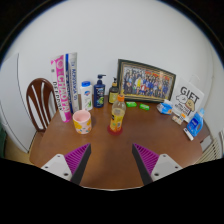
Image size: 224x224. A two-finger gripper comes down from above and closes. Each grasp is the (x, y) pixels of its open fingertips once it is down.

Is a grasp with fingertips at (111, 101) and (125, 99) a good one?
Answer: Yes

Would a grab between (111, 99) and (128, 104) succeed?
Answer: Yes

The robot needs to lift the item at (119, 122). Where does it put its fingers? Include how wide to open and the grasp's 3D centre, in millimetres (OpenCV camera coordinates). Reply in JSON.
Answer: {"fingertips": [[113, 102], [127, 103]], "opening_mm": 62, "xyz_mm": [33, -38, 375]}

